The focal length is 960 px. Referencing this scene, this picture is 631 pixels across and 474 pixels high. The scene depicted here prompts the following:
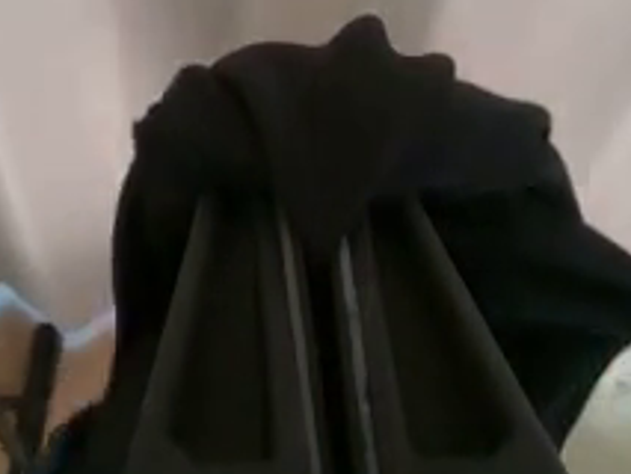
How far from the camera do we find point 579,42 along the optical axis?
72.5 cm

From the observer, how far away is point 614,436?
1.176 meters

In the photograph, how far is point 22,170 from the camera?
2.954 feet

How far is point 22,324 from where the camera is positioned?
1.388 metres
